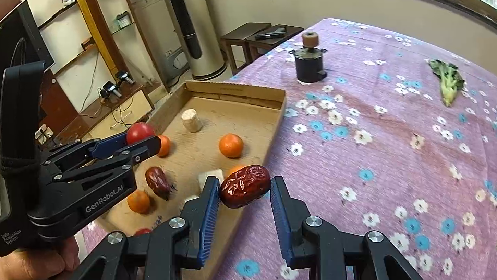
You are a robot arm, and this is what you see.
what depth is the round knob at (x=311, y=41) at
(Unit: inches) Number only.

14.1

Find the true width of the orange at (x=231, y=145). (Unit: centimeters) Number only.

3.3

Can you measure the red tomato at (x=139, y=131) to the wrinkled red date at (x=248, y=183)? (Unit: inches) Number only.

5.1

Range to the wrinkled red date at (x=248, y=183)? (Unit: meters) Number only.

0.117

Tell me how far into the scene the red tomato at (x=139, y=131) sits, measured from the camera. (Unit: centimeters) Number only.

18.9

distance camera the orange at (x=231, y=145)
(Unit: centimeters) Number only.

28.5

